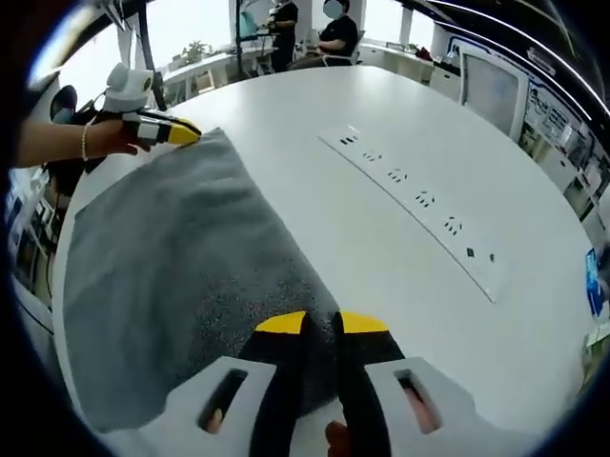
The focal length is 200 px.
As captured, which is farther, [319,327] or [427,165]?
[427,165]

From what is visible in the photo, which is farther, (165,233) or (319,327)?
(165,233)

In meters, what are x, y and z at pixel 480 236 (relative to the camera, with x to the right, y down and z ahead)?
(0.177, 0.015, 0.164)

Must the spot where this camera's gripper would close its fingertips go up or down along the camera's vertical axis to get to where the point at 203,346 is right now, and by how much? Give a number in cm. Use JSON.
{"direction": "down", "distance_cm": 2.6}

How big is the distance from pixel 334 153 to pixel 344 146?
0.075ft

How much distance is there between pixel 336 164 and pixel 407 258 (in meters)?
0.127

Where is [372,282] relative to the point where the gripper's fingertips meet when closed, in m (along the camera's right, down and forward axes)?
(0.030, -0.011, 0.013)

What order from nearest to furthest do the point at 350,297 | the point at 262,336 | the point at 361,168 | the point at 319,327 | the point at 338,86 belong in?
the point at 262,336 → the point at 319,327 → the point at 350,297 → the point at 361,168 → the point at 338,86

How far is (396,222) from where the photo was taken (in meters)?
0.174

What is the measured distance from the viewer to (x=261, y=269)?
13.8 cm

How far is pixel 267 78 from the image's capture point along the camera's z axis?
0.485 metres

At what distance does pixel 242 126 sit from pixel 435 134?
12.88 inches

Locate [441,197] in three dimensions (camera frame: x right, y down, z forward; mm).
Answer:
(141, -28, 194)

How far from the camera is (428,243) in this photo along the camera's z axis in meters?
0.160

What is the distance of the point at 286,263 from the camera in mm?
144

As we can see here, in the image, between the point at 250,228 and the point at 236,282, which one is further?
the point at 250,228

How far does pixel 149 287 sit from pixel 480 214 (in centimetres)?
34.4

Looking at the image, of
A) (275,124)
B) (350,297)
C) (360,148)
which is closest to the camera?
(350,297)

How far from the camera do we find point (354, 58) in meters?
1.536

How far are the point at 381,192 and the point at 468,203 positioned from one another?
0.385 ft

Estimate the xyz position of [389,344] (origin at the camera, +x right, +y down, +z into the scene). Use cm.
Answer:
(3.2, 5.4, 7.3)

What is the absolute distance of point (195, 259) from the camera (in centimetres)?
13.7

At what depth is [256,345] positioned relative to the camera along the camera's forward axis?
73 mm

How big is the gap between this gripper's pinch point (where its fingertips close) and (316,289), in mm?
15

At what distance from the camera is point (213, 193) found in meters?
0.178

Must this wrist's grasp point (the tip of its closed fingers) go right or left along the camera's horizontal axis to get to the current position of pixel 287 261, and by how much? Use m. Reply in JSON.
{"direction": "left", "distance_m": 0.032}

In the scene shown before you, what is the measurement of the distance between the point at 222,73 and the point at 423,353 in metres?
3.166
